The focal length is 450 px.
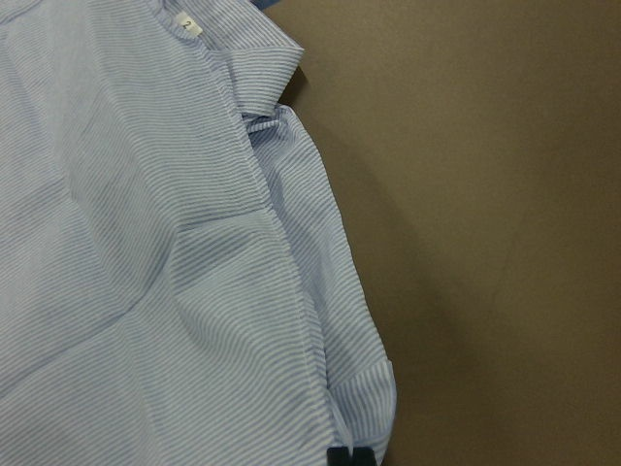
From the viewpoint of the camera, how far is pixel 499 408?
0.747 feet

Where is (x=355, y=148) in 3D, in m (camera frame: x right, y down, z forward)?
(0.027, -0.051, 0.271)

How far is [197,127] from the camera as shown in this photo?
25.3cm

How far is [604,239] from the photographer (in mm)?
235

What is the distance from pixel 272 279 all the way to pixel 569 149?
0.178 metres

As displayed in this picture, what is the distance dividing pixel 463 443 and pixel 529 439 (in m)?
0.032

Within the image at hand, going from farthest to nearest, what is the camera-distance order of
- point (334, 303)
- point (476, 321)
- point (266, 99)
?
1. point (266, 99)
2. point (476, 321)
3. point (334, 303)

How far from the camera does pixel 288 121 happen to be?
263 millimetres

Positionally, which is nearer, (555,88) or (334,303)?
(334,303)

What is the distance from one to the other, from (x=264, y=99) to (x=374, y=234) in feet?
0.330

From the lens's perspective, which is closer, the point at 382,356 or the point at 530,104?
the point at 382,356

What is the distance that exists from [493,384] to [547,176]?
4.59 inches

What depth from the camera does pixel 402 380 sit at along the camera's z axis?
23.9cm

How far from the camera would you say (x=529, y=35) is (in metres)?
0.266

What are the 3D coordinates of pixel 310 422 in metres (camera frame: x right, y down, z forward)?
(0.000, 0.076, 0.177)

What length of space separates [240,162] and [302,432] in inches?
5.46

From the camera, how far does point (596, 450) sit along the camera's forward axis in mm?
215

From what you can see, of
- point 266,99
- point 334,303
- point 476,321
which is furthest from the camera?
point 266,99

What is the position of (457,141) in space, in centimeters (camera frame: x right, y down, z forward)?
(8.5, -5.2, 26.0)

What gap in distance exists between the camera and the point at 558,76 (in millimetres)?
258

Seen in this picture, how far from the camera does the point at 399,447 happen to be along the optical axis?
0.233 meters

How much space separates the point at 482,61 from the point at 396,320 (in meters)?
0.162
